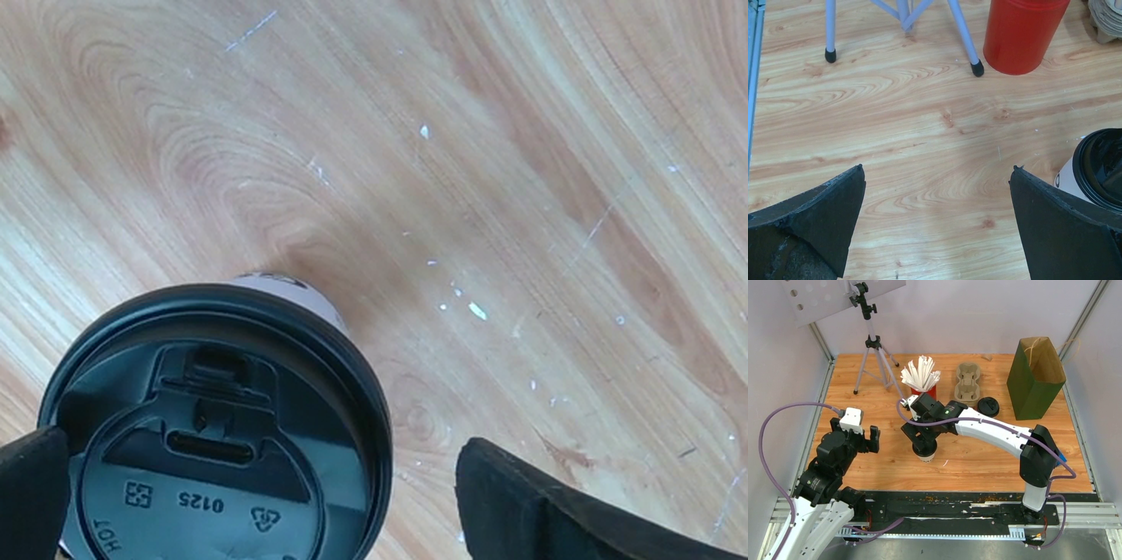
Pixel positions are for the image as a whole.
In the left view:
How far are the gripper fingertips from the black lid near (219, 451)? Reply in plain English.
Measured from the fingertips, the black lid near (219, 451) is 10 mm away.
